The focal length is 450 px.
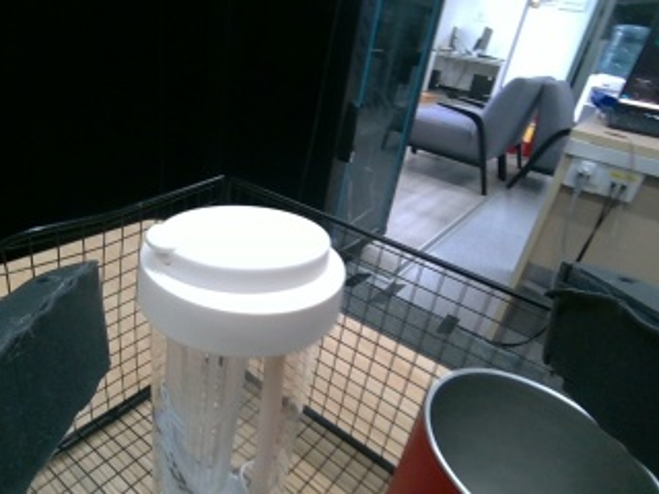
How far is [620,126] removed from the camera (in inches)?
56.35

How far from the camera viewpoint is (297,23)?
1256 millimetres

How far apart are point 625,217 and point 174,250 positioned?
1.418 metres

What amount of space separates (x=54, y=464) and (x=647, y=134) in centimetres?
165.1

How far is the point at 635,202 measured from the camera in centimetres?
126.7

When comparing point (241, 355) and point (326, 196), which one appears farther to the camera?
point (326, 196)

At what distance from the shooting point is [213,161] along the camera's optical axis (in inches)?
57.18

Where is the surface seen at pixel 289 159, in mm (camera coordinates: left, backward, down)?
(130, -1418, -278)

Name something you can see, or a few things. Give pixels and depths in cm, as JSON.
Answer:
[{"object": "white-lidded cup", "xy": [239, 272], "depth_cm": 15.3}, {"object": "red cup", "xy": [511, 441], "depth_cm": 21.3}]

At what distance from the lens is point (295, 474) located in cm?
29.6

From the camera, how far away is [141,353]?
36.8 centimetres

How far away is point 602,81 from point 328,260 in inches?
173.51

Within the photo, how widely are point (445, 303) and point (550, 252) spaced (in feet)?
1.446

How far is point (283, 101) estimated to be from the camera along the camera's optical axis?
1.362m

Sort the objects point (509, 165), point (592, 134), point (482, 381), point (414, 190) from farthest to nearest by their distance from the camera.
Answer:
1. point (509, 165)
2. point (414, 190)
3. point (592, 134)
4. point (482, 381)

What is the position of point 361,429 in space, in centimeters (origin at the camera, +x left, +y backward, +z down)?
(-2.4, -34.5, 13.9)

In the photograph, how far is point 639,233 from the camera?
50.50 inches

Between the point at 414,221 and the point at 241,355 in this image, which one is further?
the point at 414,221
